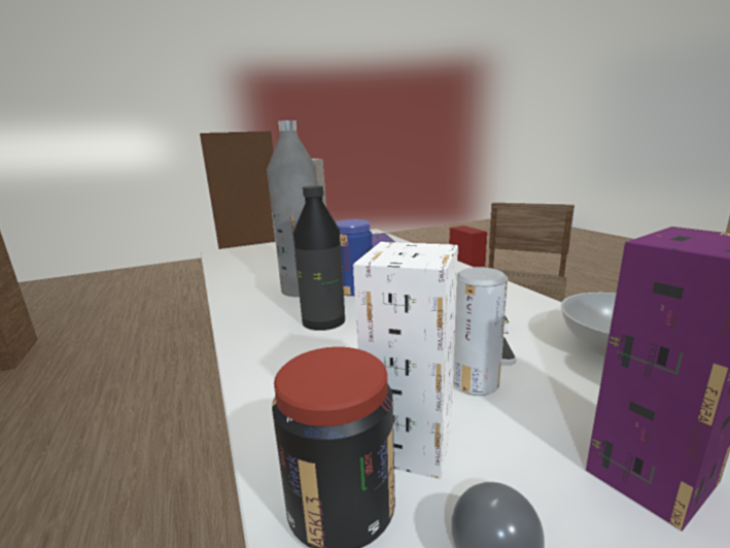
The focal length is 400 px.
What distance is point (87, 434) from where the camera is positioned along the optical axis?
1.790 m

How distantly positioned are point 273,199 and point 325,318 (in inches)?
9.80

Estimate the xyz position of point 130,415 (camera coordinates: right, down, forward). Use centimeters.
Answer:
(-113.5, 68.4, 190.6)

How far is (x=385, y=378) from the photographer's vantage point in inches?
10.30

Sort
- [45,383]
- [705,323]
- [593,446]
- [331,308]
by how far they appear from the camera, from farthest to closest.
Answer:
[45,383] > [331,308] > [593,446] > [705,323]

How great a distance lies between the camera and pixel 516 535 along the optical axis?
0.227 metres

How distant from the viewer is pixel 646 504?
29.2 centimetres

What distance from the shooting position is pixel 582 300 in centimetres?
56.7

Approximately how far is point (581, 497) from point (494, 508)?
0.118 m

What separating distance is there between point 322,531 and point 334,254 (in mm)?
377

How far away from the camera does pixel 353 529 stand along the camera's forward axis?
260 mm

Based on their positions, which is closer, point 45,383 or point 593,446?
point 593,446

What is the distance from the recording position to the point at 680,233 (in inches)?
11.14

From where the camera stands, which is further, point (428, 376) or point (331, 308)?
point (331, 308)

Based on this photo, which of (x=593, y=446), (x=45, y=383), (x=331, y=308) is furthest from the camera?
(x=45, y=383)

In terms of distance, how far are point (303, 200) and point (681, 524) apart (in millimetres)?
616

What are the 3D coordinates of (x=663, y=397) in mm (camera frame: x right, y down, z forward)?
(203, 84, 268)

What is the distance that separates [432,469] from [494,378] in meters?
0.140

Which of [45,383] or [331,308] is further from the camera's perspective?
[45,383]

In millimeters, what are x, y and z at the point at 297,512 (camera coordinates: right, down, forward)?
(-46, 161, 265)

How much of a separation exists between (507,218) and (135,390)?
2.235 m

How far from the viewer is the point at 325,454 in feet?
0.785

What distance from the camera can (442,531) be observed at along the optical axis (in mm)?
283
